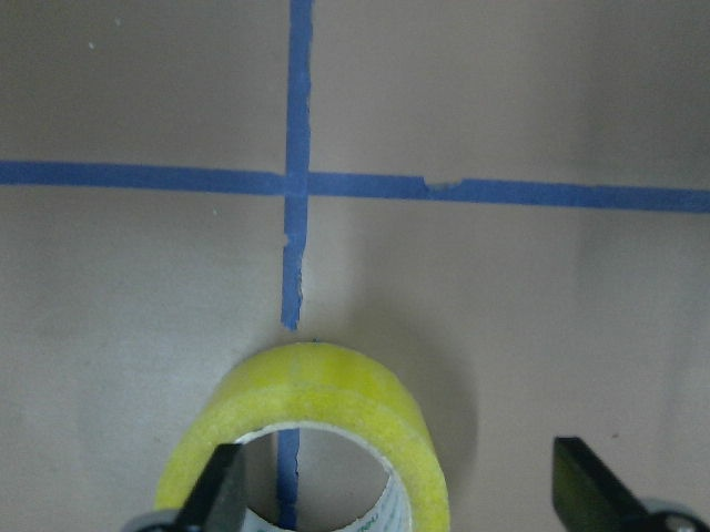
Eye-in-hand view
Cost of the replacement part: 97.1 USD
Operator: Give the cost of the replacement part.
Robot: 97.1 USD
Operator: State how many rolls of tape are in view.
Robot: There is one roll of tape.
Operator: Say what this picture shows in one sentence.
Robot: A roll of yellowish tape sits on a grey surface marked with crossing blue lines, with dark gripper fingers at the bottom edge.
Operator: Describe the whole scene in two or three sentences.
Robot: A plain grey surface is marked with blue strips that cross each other near the top. A yellow roll of tape rests on the surface toward the bottom, with part of a blue strip visible through its hollow centre. Two dark gripper fingers reach in from the bottom edge of the view.
Operator: What's the depth to the roll @ 312,421?
Robot: 18 cm
Operator: Checking: how far is the spot at 260,156 from my camera right now?
Robot: 22 cm
